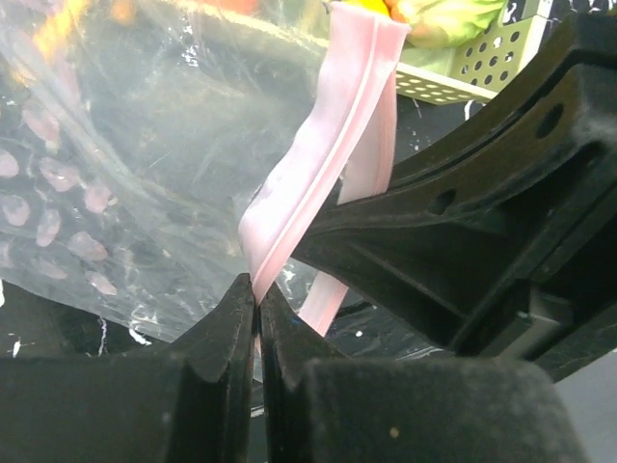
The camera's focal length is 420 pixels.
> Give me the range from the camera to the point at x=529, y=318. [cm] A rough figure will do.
11 centimetres.
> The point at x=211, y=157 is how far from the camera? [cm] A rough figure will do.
34 centimetres.
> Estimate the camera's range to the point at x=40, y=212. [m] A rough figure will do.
0.31 metres.
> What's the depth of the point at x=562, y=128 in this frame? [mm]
90 millimetres.
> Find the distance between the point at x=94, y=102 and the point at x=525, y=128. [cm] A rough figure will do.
31 centimetres.
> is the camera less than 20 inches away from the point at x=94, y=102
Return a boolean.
True
